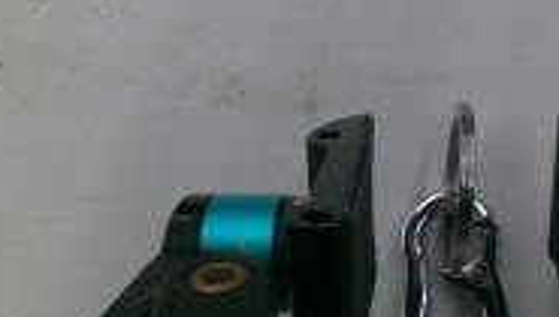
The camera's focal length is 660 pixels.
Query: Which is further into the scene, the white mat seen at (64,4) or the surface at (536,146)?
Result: the white mat seen at (64,4)
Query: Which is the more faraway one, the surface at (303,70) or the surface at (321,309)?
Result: the surface at (303,70)
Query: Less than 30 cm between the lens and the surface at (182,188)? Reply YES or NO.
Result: YES
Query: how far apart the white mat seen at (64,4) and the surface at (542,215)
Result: 11.5 cm
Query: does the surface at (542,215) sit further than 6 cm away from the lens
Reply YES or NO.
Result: YES
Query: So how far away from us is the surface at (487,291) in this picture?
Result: 11.9 cm
